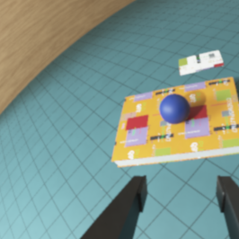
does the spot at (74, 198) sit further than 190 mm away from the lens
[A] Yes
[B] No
A
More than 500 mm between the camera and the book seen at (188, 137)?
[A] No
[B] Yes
A
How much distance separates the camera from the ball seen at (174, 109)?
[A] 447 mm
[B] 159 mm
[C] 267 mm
C
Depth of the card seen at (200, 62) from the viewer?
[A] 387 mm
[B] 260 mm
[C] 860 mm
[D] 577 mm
A
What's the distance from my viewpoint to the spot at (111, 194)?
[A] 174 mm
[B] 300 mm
B
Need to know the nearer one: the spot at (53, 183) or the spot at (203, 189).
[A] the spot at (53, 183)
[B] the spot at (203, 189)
B
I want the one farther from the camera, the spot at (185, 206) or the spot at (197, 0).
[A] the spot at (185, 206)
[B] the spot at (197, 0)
B
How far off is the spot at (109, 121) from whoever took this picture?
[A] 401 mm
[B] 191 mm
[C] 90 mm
A
